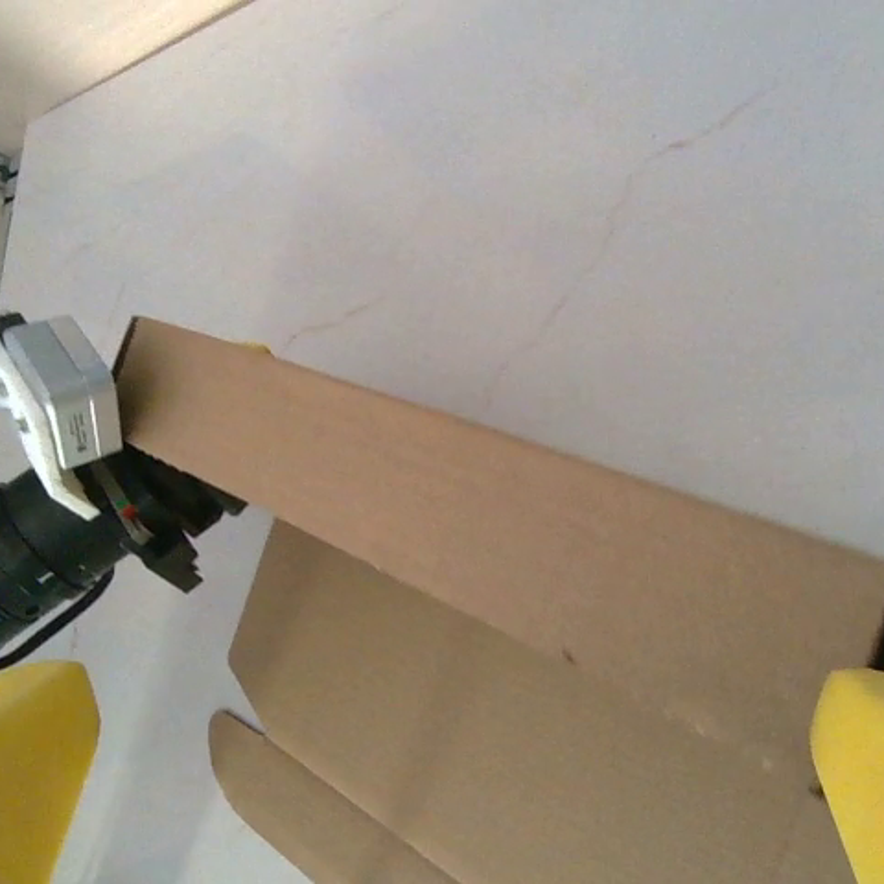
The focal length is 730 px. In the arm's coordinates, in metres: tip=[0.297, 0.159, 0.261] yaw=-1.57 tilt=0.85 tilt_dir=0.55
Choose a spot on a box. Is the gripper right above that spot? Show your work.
Box: at (523, 662)
Going straight down, the gripper lands at: (646, 663)
Error right in the picture: about -0.107 m
Error up in the picture: about -0.012 m
Picture right, in the arm's axes = (cos(yaw), sin(yaw)) = (cos(-1.57), sin(-1.57)) = (0.001, -1.000)
Picture up, in the arm's axes = (-sin(yaw), cos(yaw)) = (1.000, 0.001)
Move = error right * picture right + error up * picture up = -0.107 * (0.001, -1.000) + (-0.012) * (1.000, 0.001) = (-0.012, 0.107) m
Target = tip + move = (0.297, 0.159) + (-0.012, 0.107) = (0.285, 0.266) m
Distance to move = sqrt((-0.012)^2 + 0.107^2) = 0.108 m
Lined up (within 0.02 m)? 0.108 >= 0.02, so no
